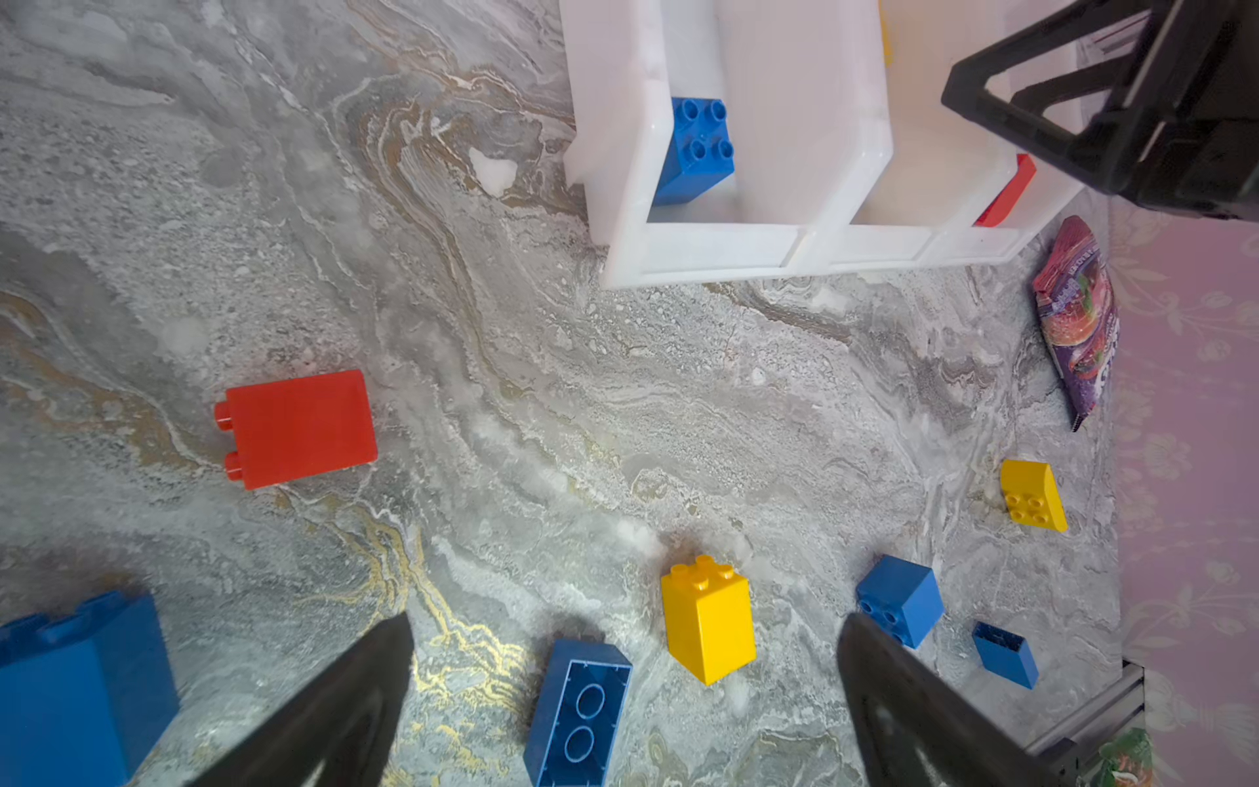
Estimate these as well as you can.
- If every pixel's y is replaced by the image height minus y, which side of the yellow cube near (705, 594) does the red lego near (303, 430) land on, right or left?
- Left
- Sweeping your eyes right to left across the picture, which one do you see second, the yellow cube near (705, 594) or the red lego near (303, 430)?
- The red lego
